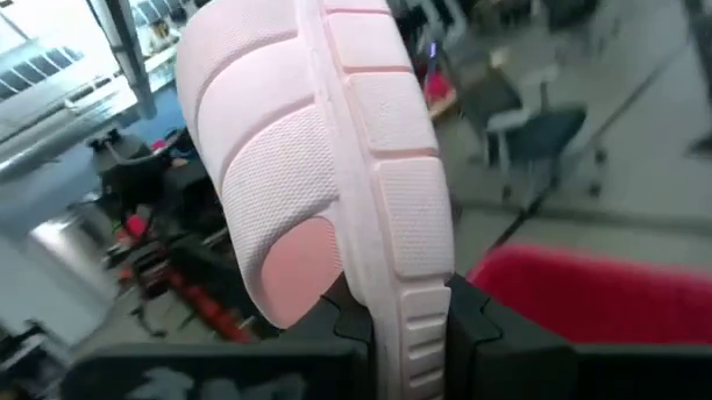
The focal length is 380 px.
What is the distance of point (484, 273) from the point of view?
23.10 inches

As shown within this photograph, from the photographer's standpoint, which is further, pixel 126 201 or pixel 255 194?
pixel 126 201

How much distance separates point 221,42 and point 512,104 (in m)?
2.634

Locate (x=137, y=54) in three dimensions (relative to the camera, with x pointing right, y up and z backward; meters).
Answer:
(-1.668, 1.115, -2.859)

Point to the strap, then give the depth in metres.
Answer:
(255, 94), 0.091 metres

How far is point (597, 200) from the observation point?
2.240 m

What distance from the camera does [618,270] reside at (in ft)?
1.481

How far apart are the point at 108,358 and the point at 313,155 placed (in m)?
0.057

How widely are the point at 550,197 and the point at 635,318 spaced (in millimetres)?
2287

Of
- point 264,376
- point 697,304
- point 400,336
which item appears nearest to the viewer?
point 264,376

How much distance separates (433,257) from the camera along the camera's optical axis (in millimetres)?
78

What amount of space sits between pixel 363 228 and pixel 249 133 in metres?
0.038

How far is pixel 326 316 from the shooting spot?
0.066 metres

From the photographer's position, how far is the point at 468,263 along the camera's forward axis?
2509mm

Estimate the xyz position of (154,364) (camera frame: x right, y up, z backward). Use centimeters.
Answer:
(-1.9, -1.5, -3.5)

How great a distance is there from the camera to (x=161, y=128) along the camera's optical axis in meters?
4.437

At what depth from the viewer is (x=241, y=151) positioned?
9.3 centimetres

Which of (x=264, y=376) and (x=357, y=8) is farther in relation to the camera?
(x=357, y=8)
